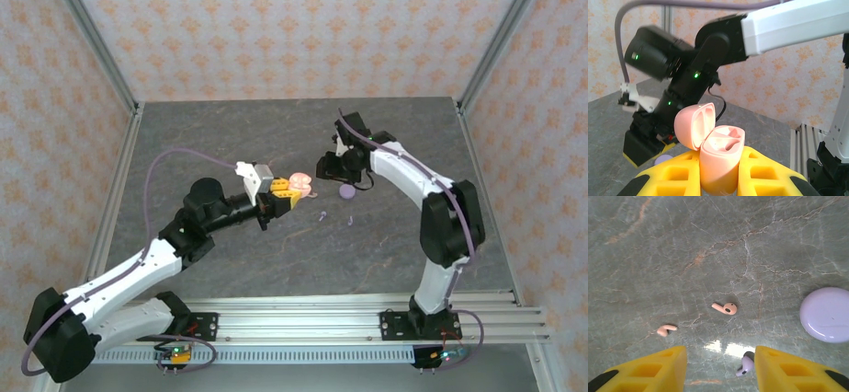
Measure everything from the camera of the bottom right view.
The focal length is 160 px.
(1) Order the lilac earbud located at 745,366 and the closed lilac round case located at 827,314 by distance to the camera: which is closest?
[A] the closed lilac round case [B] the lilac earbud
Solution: A
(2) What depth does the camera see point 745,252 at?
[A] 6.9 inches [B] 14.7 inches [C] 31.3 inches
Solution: A
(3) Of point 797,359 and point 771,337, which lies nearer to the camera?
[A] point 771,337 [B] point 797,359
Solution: B
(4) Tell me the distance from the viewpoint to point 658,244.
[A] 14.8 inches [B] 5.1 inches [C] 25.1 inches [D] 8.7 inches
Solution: D
